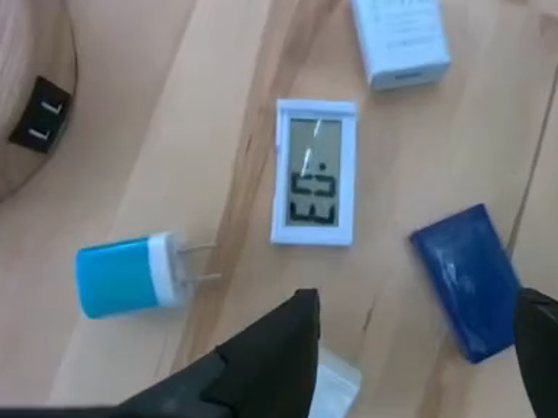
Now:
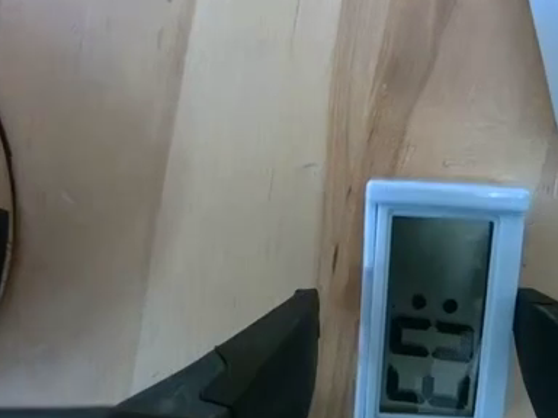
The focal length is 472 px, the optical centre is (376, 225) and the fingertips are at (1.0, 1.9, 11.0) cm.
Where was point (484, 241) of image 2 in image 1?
[337, 131]
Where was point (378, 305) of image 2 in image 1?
[284, 166]
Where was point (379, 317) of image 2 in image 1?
[284, 173]
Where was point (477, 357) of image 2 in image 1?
[337, 195]
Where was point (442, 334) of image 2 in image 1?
[319, 182]
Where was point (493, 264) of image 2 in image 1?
[342, 143]
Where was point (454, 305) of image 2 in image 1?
[324, 166]
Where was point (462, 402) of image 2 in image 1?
[331, 220]
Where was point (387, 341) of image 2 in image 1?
[289, 186]
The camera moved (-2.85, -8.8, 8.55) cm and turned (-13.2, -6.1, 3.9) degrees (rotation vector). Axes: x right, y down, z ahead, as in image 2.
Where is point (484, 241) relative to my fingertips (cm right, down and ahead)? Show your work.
Match in image 1: (337, 131)
Lens distortion: small
With the camera's turn undone = (337, 131) rotated by (13.2, 6.1, -3.9) degrees = (376, 12)
Parallax in y = 12 - 241 = -229 px
Pixels from centre = 12 - 225 = -213 px
Depth = (focal length * move down - pixels from centre * move ahead) / parallax = (472 * (-8.8) - (-213) * 8.55) / (-229) = (-4153.6 - (-1821.15)) / (-229) = -2332.45 / (-229) = 10.2 cm
Right of the camera = (x - centre x) * depth / focal length = (484 - 376) * 10.2 / 472 = 2.3 cm
Down from the camera = (y - centre y) * depth / focal length = (241 - 225) * 10.2 / 472 = 0.3 cm
From the fingertips = (right, down, depth) - fingertips = (2.3, 0.3, 10.2) - (1.0, 1.9, 11.0) = (1.3, -1.6, -0.8) cm
Would the fingertips close on that exact spot? maybe
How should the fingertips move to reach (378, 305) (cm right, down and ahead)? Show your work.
Match in image 1: (284, 166)
Lens distortion: small
With the camera's turn undone = (284, 166) rotated by (13.2, 6.1, -3.9) degrees = (324, 57)
Parallax in y = 57 - 305 = -248 px
Pixels from centre = 57 - 225 = -168 px
Depth = (focal length * move down - pixels from centre * move ahead) / parallax = (472 * (-8.8) - (-168) * 8.55) / (-248) = (-4153.6 - (-1436.4)) / (-248) = -2717.2 / (-248) = 11.0 cm
Right of the camera = (x - centre x) * depth / focal length = (378 - 376) * 11.0 / 472 = 0.0 cm
Down from the camera = (y - centre y) * depth / focal length = (305 - 225) * 11.0 / 472 = 1.9 cm
From the fingertips = (right, down, depth) - fingertips = (0.0, 1.9, 11.0) - (1.0, 1.9, 11.0) = (-1.0, 0.0, 0.0) cm
Would the fingertips close on that exact spot? yes
